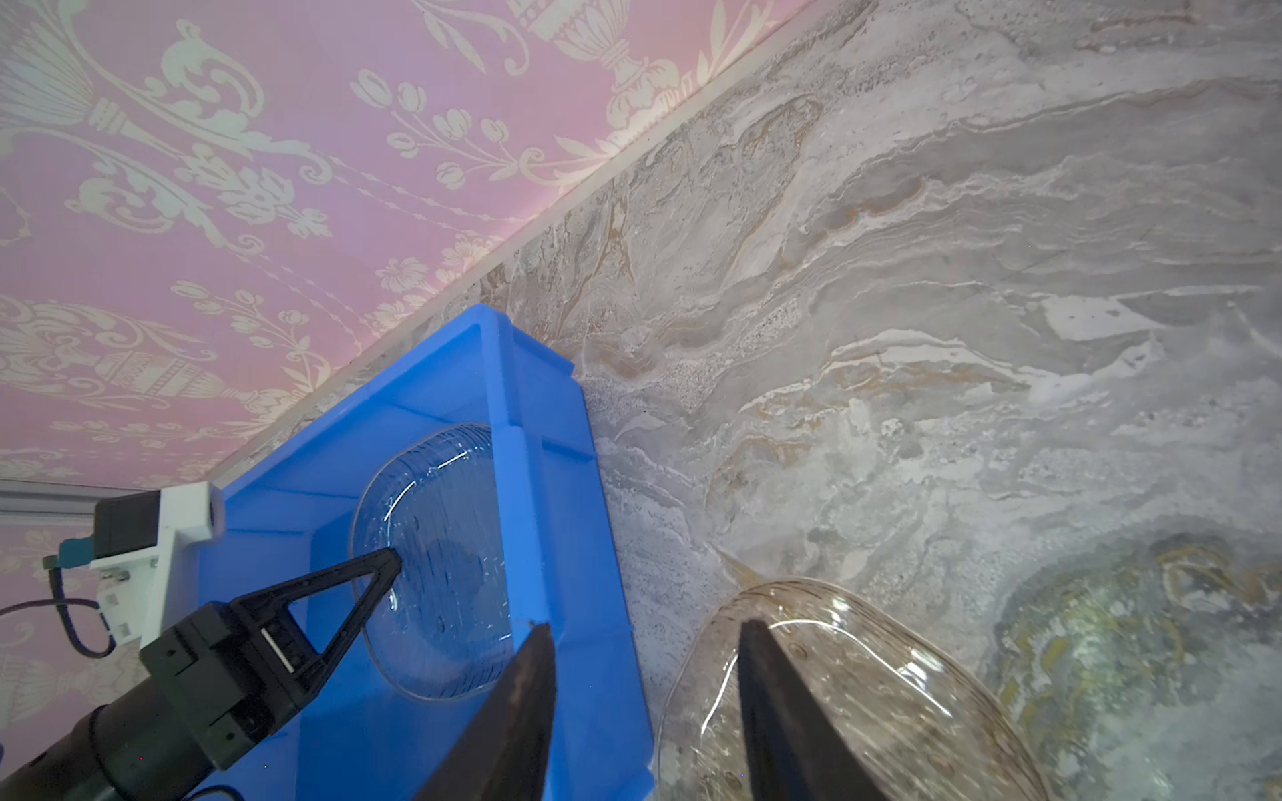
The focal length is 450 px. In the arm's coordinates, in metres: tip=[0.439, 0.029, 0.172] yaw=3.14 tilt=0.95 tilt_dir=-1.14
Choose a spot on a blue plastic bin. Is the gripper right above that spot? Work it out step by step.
Blue plastic bin: at (362, 746)
Spot straight below the gripper: (797, 603)
Gap right in the picture ≈ -0.329 m
Gap up in the picture ≈ -0.099 m
Picture right, in the arm's axes = (cos(yaw), sin(yaw)) = (cos(3.14), sin(3.14)) = (-1.000, 0.002)
Picture up, in the arm's axes = (-sin(yaw), cos(yaw)) = (-0.002, -1.000)
Move = gap right * picture right + gap up * picture up = -0.329 * (-1.000, 0.002) + (-0.099) * (-0.002, -1.000) = (0.329, 0.098) m
New position = tip + move = (0.439, 0.029) + (0.329, 0.098) = (0.768, 0.127) m
Length of the move = sqrt(0.329^2 + 0.098^2) = 0.343 m
Lined up (within 0.02 m)? 0.343 >= 0.02, so no
